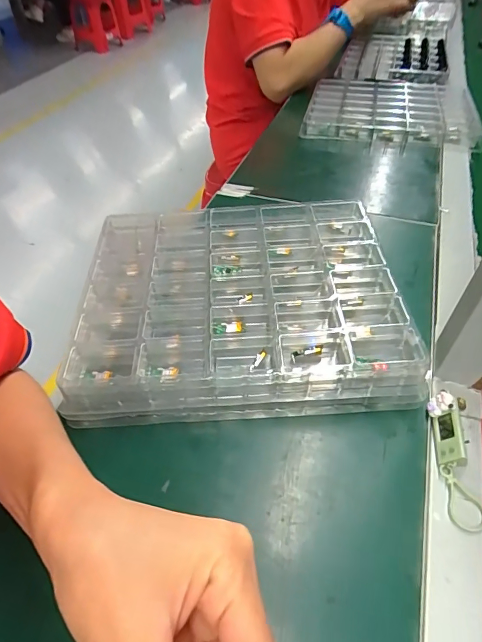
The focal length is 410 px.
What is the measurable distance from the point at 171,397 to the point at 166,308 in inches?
3.81

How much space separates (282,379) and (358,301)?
0.113 metres

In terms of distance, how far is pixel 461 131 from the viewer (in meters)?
0.669

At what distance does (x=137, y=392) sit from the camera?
322 mm

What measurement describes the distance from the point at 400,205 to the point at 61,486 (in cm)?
52.8

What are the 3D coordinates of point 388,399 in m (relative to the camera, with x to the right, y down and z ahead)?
(0.120, 0.064, 0.330)

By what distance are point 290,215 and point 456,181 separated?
11.13 inches

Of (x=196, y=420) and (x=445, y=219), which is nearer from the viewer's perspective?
(x=196, y=420)

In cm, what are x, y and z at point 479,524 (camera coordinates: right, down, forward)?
(16.5, 14.0, 28.0)

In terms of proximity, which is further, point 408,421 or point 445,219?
point 445,219

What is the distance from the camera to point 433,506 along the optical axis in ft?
0.954

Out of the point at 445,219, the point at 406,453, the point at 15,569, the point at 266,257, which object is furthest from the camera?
the point at 445,219

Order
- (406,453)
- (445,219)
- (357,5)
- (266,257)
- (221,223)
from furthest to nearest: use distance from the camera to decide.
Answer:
(357,5)
(445,219)
(221,223)
(266,257)
(406,453)

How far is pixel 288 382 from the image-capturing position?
1.056ft

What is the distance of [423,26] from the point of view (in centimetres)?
113.3

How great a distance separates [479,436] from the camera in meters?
0.331

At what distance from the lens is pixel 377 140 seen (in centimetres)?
67.9

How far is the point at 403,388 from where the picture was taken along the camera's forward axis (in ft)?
1.078

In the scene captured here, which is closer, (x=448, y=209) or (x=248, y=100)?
(x=448, y=209)

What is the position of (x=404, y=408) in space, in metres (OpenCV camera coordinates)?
(0.137, 0.074, 0.341)

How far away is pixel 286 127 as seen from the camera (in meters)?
0.807

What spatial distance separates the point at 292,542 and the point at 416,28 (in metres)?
1.392

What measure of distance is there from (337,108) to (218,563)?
29.45 inches
